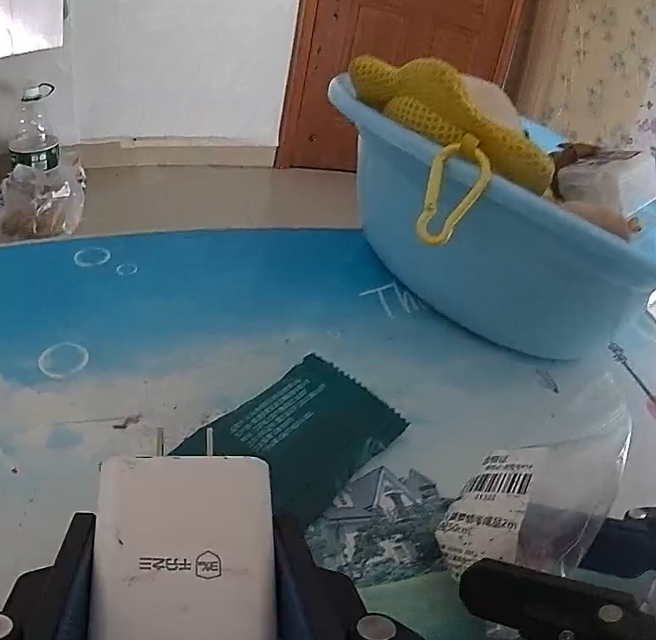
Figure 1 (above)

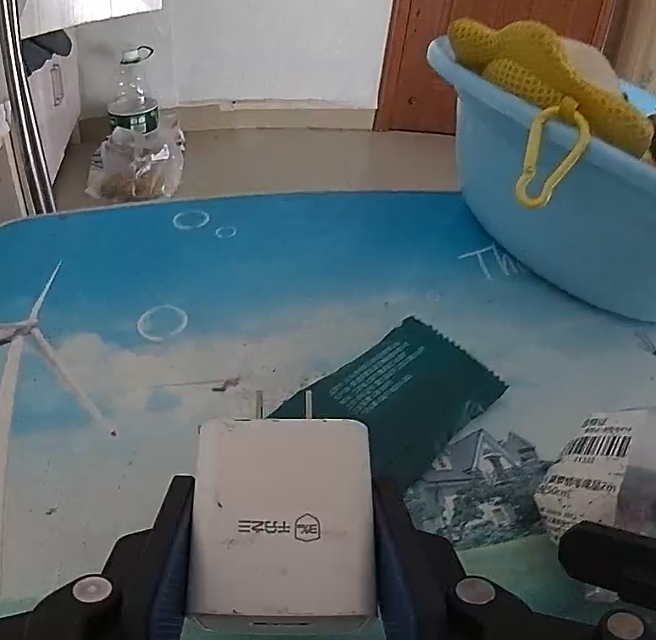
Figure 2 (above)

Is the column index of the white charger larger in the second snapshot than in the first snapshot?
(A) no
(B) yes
(B) yes
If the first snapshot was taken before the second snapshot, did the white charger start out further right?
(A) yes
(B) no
(B) no
